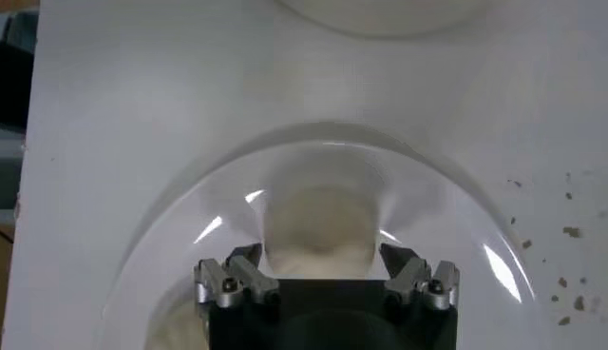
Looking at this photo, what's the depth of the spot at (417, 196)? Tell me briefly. Looks like 9.3 inches.
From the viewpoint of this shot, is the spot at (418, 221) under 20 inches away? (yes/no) yes
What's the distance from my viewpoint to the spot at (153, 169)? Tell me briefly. Estimated at 9.8 inches.
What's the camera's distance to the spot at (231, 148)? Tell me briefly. That's 10.0 inches.
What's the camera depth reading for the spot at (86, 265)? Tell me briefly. 9.4 inches.
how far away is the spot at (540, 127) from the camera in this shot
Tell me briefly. It's roughly 10.5 inches from the lens.
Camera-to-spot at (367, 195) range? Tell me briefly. The spot at (367, 195) sits about 9.5 inches away.
